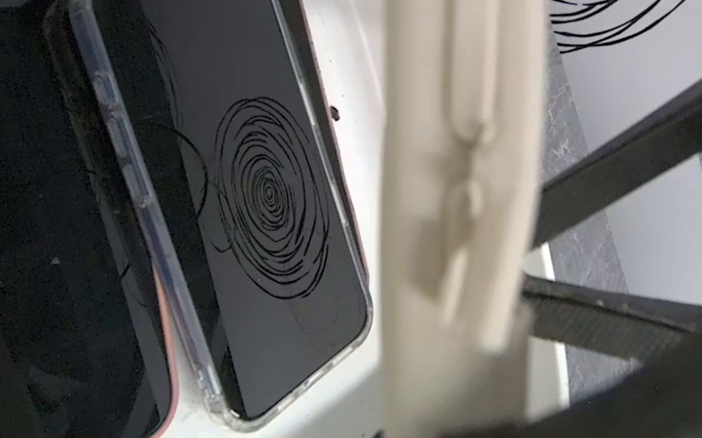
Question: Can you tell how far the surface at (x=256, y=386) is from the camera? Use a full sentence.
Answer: The picture puts the surface at (x=256, y=386) at a depth of 21.9 cm.

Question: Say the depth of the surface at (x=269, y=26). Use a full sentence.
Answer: The surface at (x=269, y=26) is at a depth of 23.7 cm.

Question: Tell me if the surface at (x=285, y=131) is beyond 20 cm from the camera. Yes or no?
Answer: Yes.

